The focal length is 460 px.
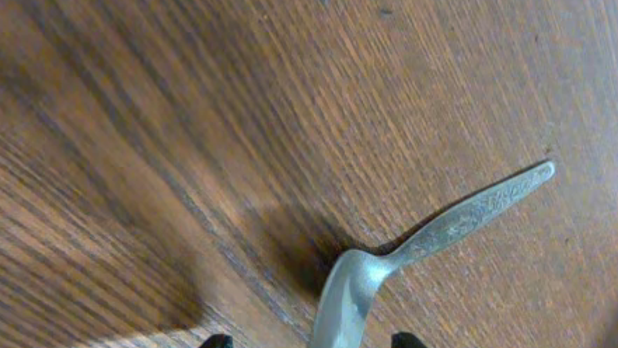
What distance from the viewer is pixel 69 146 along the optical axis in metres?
0.09

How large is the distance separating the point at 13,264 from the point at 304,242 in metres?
0.06

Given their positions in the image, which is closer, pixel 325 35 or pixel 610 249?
pixel 325 35

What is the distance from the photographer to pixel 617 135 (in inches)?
7.81

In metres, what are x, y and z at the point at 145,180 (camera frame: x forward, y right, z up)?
(0.094, -0.034, -0.001)

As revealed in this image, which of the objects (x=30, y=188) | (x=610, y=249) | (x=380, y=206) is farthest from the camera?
(x=610, y=249)

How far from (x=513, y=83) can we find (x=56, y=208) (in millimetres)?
141

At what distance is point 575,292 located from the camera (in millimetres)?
195

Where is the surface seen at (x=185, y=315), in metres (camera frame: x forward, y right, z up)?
(0.102, -0.028, -0.032)

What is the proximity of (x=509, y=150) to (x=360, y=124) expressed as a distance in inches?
2.64

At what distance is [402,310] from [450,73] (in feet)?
0.24

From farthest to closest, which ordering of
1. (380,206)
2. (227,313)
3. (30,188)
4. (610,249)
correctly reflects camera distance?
(610,249), (380,206), (227,313), (30,188)

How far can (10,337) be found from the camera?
84 millimetres

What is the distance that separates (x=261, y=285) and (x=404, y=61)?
72 millimetres

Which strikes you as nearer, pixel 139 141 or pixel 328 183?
pixel 139 141

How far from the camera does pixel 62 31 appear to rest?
3.31 inches

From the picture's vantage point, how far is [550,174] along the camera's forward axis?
173 millimetres

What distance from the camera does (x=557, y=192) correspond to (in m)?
0.18

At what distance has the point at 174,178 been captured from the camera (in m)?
0.10

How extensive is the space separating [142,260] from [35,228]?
0.82 inches

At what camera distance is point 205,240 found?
102mm

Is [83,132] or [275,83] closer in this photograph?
[83,132]

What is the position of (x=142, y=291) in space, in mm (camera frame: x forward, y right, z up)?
(96, -36, -25)
